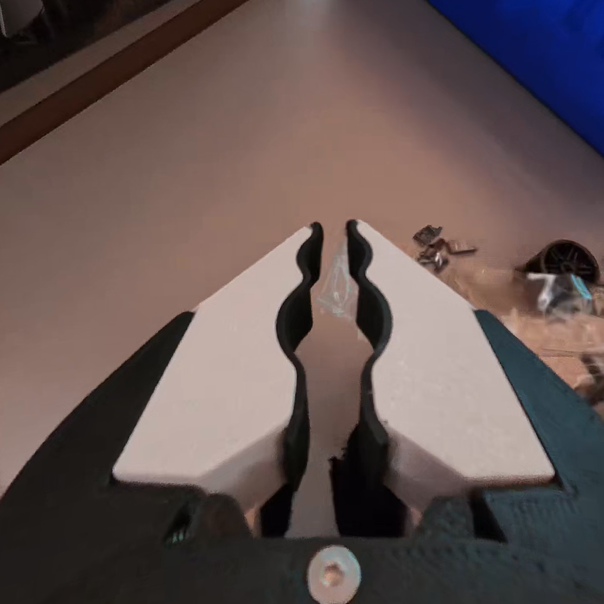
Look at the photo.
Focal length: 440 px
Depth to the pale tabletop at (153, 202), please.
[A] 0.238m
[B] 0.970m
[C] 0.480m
[A]
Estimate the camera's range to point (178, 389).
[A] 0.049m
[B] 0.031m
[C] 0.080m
[C]
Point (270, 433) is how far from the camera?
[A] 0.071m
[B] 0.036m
[A]
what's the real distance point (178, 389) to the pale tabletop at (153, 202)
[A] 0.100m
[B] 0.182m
[B]
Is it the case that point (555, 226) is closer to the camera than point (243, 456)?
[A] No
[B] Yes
[A]
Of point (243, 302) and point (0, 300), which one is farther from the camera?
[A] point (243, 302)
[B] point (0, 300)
[B]
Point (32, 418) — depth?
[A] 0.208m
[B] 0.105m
[A]
